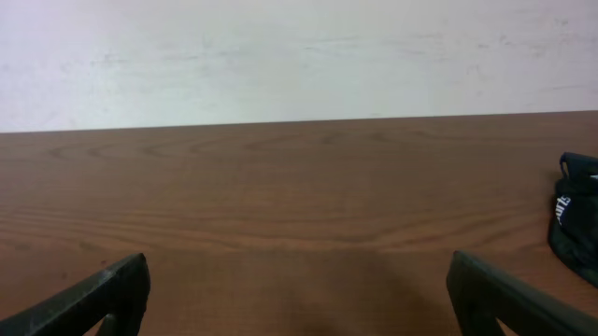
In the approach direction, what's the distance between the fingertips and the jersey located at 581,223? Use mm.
About 170 mm.

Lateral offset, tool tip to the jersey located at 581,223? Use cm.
27 cm right.

